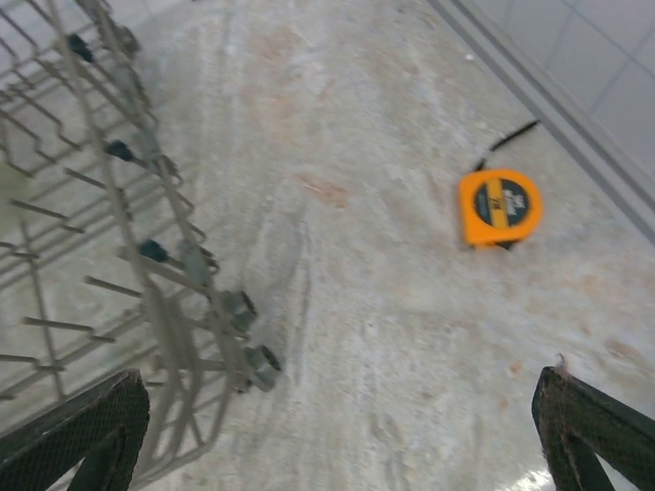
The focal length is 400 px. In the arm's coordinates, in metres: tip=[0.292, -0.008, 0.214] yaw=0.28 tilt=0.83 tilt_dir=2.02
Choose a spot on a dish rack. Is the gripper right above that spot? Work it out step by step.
Dish rack: at (107, 301)
Going straight down, the gripper lands at: (390, 395)
Gap right in the picture ≈ -0.243 m
Gap up in the picture ≈ 0.077 m
Picture right, in the arm's axes = (cos(yaw), sin(yaw)) = (cos(0.28), sin(0.28)) = (0.961, 0.276)
Picture up, in the arm's axes = (-sin(yaw), cos(yaw)) = (-0.276, 0.961)
Move = gap right × picture right + gap up × picture up = -0.243 × (0.961, 0.276) + 0.077 × (-0.276, 0.961) = (-0.255, 0.007) m
Target = tip + move = (0.292, -0.008) + (-0.255, 0.007) = (0.037, -0.001) m
Distance to move = √((-0.255)² + 0.007²) = 0.255 m
Lined up (within 0.02 m)? 0.255 ≥ 0.02, so no
